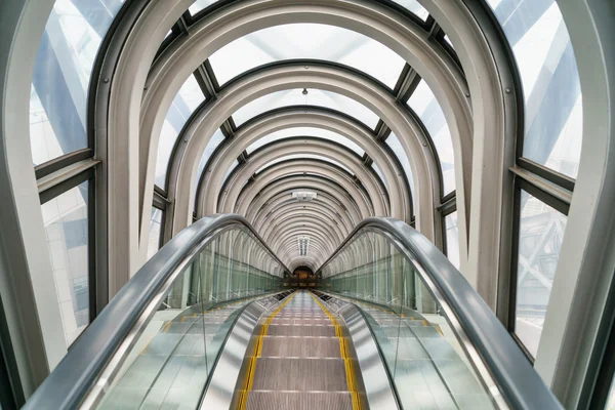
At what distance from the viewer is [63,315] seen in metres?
5.54

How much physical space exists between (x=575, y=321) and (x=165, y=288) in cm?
327

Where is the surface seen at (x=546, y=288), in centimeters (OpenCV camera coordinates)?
(281, 98, 532)

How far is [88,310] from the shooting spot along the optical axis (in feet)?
20.6

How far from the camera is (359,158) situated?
16.9 metres

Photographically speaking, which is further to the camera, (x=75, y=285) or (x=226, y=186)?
(x=226, y=186)

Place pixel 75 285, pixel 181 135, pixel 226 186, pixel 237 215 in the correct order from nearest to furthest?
pixel 237 215 → pixel 75 285 → pixel 181 135 → pixel 226 186

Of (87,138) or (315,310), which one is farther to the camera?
(315,310)

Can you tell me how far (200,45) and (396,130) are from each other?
204 inches

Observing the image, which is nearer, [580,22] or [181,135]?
[580,22]

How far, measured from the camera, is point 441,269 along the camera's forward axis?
241 cm

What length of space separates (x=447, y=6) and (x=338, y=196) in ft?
55.1

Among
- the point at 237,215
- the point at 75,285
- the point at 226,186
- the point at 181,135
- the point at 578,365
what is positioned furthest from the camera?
the point at 226,186

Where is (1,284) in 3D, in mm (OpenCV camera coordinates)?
(-2499, 649, 3705)

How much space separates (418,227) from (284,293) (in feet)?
49.8

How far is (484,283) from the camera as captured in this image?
21.0ft

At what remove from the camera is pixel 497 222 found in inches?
251

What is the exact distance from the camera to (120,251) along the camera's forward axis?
6531mm

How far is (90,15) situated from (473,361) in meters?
6.11

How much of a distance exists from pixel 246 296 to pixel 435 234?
4.81 meters

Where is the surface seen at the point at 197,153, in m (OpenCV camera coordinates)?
(-2.67, -1.25, 10.98)

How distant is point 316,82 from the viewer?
11.5 metres

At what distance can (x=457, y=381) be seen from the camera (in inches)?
79.4
